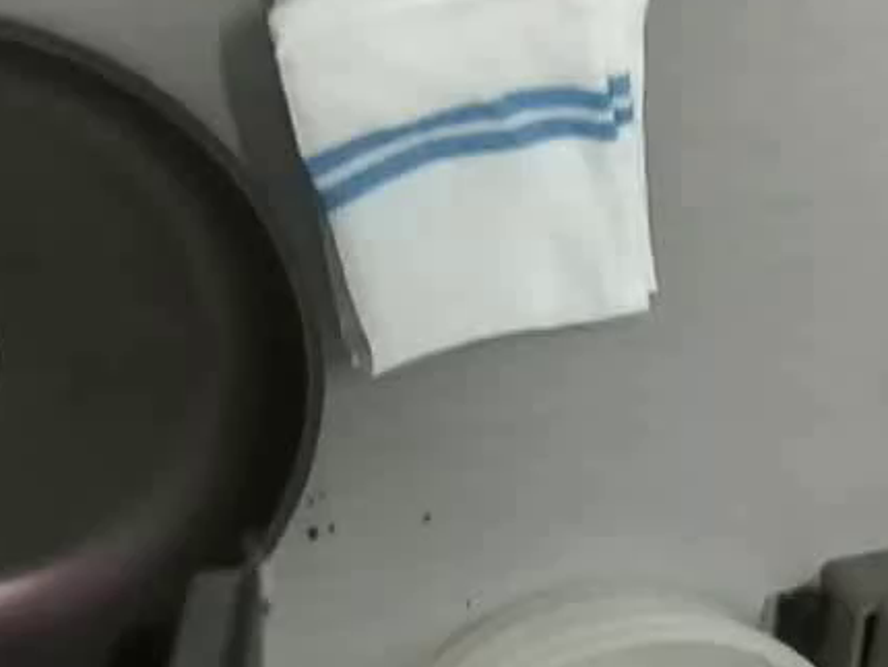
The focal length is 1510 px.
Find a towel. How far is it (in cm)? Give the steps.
Location: (453, 17)
Edges: (309, 167), (642, 89)
Apparent size = sqrt((642 - 309)**2 + (167 - 89)**2) = 342 px
True size ~ 13.8 cm
Depth = focal length * true size / apparent size = 1510 * 13.8 / 342 = 60.9 cm
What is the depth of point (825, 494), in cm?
74.5
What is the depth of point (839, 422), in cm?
72.3
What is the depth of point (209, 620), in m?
0.143
